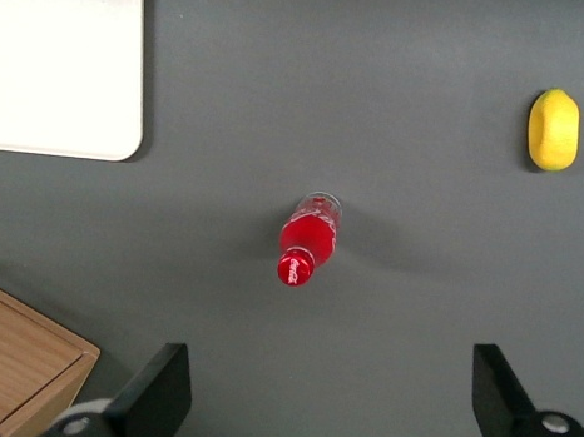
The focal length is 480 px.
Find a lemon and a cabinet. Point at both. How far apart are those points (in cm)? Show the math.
Lemon: pixel (554, 128), depth ~ 50.4 cm
Cabinet: pixel (11, 370), depth ~ 51.9 cm
Offset in the image plane ~ 63.7 cm
Depth offset = 51.9 - 50.4 = 1.5 cm
Straight-line distance = sqrt(offset in the image plane**2 + depth offset**2) = sqrt(63.7**2 + 1.5**2) = 63.7 cm
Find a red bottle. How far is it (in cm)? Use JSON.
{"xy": [306, 244], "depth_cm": 41.4}
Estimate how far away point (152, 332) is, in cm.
61.0
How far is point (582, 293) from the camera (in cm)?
58.2
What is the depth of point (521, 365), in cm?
60.2
